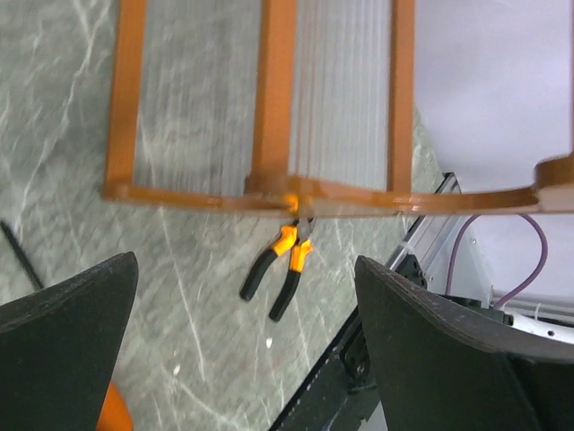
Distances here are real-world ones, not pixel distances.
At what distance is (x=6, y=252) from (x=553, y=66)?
24.38 inches

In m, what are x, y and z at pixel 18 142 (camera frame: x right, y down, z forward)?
(-0.192, -0.052, 0.262)

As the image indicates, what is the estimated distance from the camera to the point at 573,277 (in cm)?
67.9

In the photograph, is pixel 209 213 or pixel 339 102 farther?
pixel 339 102

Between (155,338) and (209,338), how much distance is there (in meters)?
0.055

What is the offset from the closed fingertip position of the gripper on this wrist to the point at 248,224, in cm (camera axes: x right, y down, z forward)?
(-2.3, -0.9, 24.8)

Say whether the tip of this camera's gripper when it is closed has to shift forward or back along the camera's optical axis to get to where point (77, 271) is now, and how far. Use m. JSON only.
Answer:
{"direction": "forward", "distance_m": 0.138}

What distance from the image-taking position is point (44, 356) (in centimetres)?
8.2

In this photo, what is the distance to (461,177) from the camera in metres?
0.680

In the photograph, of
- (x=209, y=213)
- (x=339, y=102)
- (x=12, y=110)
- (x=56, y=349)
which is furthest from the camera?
(x=339, y=102)

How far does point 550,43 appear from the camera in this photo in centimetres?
49.0

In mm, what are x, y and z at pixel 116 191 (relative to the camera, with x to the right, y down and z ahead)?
(-138, -19, 303)

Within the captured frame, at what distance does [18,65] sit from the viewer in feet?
0.863

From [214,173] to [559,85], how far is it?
1.492 feet

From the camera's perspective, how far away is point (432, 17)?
0.544m

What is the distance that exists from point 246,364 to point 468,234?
1.606ft

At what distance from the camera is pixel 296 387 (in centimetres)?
43.6

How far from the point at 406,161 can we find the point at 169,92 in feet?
0.696

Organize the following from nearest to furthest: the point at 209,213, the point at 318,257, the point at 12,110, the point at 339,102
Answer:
the point at 12,110, the point at 209,213, the point at 318,257, the point at 339,102

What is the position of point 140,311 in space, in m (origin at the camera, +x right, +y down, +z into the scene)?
(-0.124, 0.081, 0.319)

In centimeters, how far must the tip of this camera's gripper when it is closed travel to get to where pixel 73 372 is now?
6.9

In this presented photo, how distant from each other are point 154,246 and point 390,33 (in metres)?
0.259

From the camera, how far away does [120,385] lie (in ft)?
1.007

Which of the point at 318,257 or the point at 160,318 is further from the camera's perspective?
the point at 318,257

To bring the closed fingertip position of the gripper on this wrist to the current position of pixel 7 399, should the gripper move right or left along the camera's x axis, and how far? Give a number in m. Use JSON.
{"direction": "left", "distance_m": 0.037}

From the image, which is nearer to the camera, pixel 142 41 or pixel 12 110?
pixel 12 110

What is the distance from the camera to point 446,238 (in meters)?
0.657
